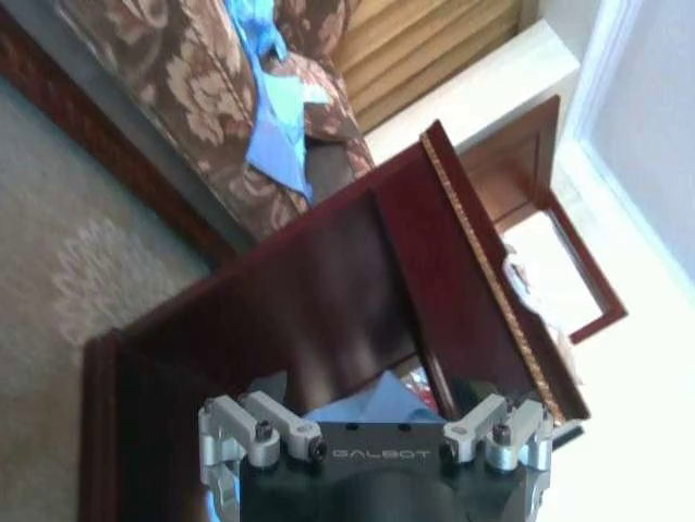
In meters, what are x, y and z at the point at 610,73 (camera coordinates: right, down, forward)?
(1.892, -1.010, 2.518)

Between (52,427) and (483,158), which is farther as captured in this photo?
(483,158)

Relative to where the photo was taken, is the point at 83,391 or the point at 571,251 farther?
the point at 571,251

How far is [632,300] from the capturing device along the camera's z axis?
8.608ft

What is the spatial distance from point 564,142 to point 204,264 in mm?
3088

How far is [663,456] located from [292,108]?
2.873 meters

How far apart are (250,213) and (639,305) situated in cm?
292.7

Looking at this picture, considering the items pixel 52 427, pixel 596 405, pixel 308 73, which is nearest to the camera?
pixel 52 427

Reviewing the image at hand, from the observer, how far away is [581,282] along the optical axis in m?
2.802

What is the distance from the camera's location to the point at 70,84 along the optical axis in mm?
749

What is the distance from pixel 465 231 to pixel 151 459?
2.137 ft

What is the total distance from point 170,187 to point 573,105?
2961 mm

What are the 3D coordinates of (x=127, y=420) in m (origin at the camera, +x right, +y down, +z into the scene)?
(-0.416, 0.227, 0.673)

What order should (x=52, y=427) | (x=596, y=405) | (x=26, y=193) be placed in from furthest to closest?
1. (x=596, y=405)
2. (x=26, y=193)
3. (x=52, y=427)

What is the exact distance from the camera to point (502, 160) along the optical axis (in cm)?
267.4

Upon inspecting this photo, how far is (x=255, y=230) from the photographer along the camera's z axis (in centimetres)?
112.2

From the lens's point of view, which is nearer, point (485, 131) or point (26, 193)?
point (26, 193)

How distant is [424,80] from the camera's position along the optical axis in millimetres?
3365

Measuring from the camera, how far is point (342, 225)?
749 mm

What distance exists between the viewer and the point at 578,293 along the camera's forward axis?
2.785m

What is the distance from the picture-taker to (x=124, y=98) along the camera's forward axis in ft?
2.632

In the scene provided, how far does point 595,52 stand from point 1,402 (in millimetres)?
3191

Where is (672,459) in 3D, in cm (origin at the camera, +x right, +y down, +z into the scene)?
(214.0, 97.9, 228.6)
